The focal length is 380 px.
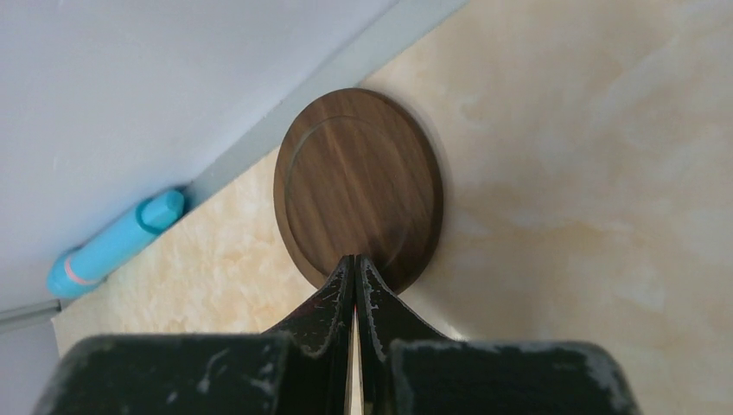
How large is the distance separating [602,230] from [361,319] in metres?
0.072

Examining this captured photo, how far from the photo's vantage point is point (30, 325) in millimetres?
595

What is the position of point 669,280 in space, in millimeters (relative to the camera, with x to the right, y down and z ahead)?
(78, 18, 95)

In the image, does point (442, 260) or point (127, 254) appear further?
point (127, 254)

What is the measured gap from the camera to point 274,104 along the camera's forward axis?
20.9 cm

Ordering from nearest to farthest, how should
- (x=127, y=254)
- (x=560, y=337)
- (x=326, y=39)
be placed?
(x=560, y=337) → (x=326, y=39) → (x=127, y=254)

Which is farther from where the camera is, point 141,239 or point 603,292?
point 141,239

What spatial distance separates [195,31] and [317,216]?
0.089 metres

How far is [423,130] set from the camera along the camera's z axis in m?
0.136

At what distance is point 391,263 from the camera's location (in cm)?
14.4

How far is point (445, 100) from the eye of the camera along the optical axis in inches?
5.11

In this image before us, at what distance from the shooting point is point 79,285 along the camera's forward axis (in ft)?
1.198

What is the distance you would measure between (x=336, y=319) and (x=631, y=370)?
0.084 metres

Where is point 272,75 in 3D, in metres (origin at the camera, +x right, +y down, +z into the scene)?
(-0.047, -0.067, 0.187)

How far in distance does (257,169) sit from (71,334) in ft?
1.678

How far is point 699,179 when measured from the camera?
90 millimetres

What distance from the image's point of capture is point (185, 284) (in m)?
0.273

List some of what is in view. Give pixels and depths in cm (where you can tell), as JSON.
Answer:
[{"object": "dark coaster", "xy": [359, 185], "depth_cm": 14.9}, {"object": "blue tube", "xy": [112, 243], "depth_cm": 31.8}, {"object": "tabletop", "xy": [605, 173], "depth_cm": 10.2}, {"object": "wall strip", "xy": [286, 121]}]
